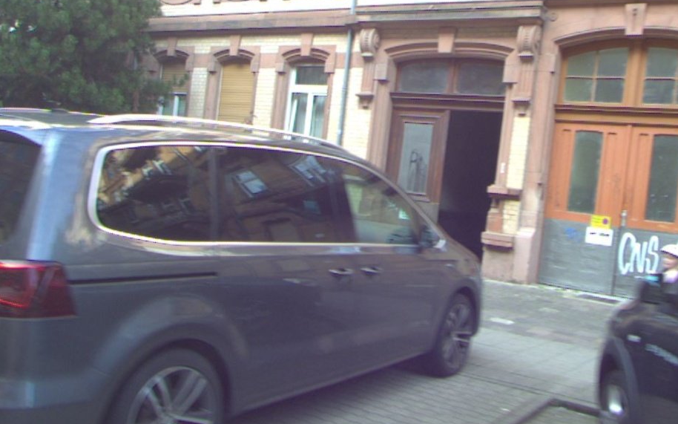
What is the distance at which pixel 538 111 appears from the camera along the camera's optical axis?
11.7 meters

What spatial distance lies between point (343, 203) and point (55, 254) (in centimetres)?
193

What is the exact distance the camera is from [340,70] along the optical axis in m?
14.1

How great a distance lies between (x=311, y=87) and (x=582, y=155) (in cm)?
546

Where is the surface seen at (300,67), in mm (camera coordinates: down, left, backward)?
(-2807, 768, -14909)

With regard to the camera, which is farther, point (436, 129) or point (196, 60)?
point (196, 60)

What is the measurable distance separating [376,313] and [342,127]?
9.44 meters

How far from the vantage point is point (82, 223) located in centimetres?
312

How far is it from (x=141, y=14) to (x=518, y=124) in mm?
8093

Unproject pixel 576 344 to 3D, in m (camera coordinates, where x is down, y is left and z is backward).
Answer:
(1.35, -2.51, -7.58)

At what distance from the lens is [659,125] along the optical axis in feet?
35.6

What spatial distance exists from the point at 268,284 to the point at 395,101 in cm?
1005

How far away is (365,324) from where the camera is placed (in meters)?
4.55

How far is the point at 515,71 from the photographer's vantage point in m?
11.8

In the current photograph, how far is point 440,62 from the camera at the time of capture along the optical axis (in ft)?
42.8

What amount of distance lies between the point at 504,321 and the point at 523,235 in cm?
339

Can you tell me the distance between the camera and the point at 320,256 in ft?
13.8

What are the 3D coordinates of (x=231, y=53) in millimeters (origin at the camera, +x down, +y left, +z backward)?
(-3219, 2259, -15776)

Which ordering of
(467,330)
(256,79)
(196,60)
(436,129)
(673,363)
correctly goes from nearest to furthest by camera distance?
(673,363)
(467,330)
(436,129)
(256,79)
(196,60)

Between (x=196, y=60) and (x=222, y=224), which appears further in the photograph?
(x=196, y=60)

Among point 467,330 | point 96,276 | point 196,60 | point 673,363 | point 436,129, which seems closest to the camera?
point 96,276

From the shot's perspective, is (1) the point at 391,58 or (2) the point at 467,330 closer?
(2) the point at 467,330

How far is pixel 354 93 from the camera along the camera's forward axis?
13.7 metres
